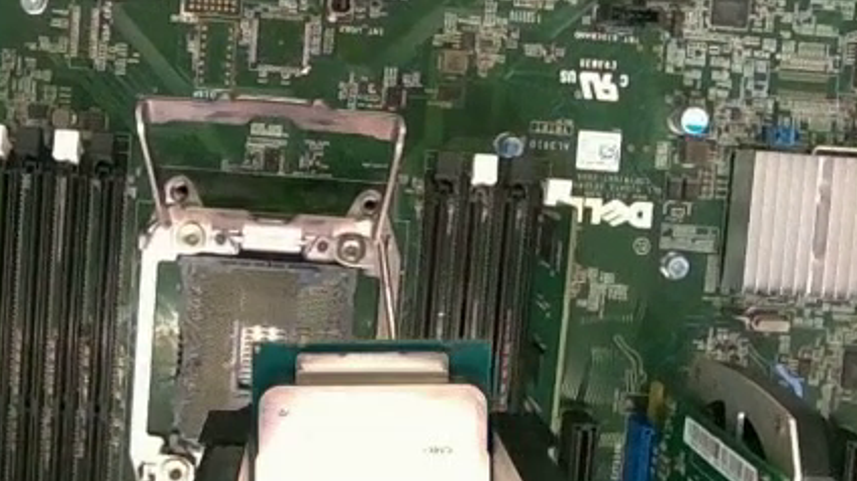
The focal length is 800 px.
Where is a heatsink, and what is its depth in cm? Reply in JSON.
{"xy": [811, 217], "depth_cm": 23.2}
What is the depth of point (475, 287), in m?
0.24
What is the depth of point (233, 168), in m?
0.24
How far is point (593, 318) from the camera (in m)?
0.24
